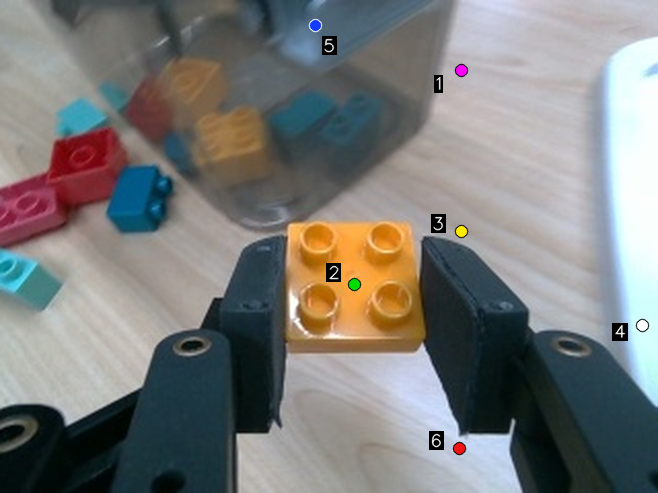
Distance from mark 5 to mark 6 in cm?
13.7
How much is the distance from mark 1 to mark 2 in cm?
20.6
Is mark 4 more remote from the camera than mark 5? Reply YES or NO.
YES
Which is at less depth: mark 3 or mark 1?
mark 3
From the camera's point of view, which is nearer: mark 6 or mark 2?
mark 2
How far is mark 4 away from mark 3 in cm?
7.4
